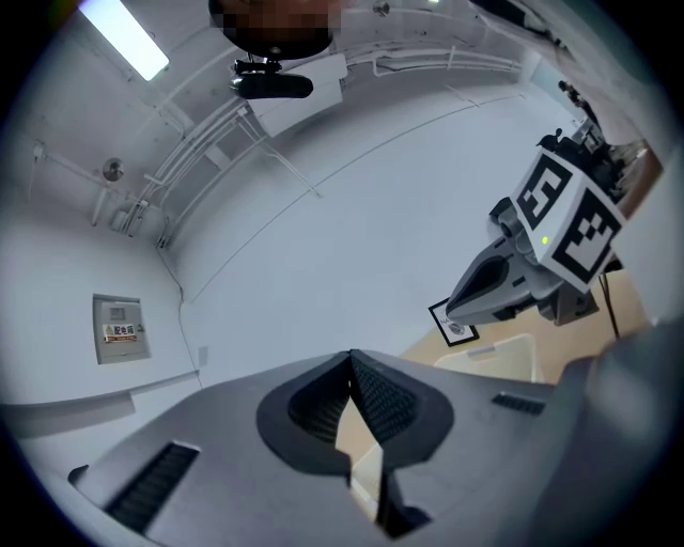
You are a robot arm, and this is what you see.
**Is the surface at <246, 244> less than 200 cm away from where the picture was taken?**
Yes.

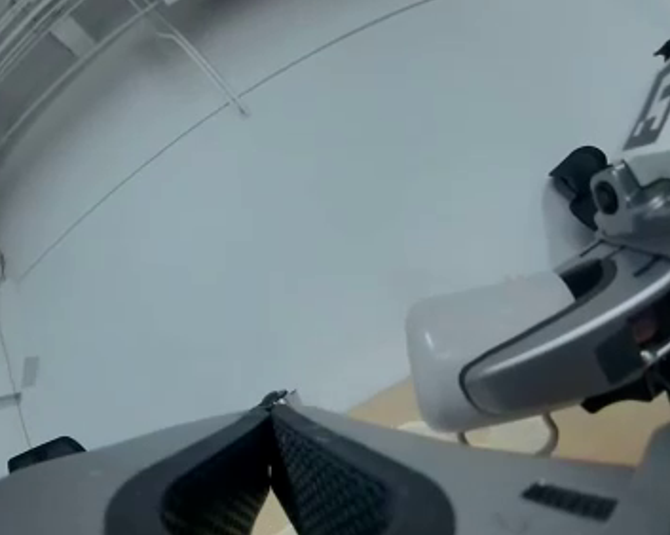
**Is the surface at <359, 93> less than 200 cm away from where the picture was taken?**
Yes.

